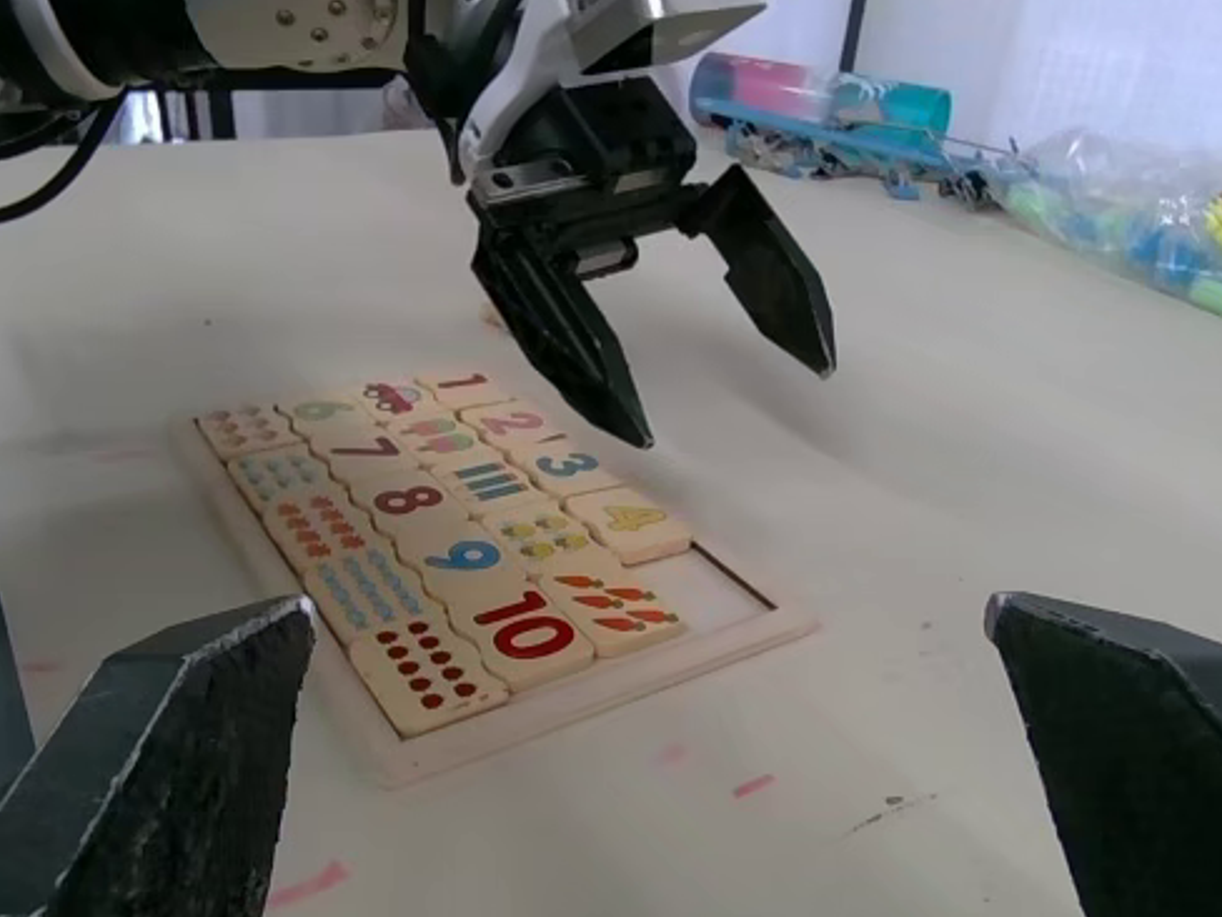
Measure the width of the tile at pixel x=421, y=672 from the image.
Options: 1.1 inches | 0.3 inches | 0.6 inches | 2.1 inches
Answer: 1.1 inches
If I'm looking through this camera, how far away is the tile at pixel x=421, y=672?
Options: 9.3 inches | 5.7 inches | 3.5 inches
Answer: 9.3 inches
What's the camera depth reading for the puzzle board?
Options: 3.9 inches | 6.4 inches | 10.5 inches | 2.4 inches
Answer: 10.5 inches
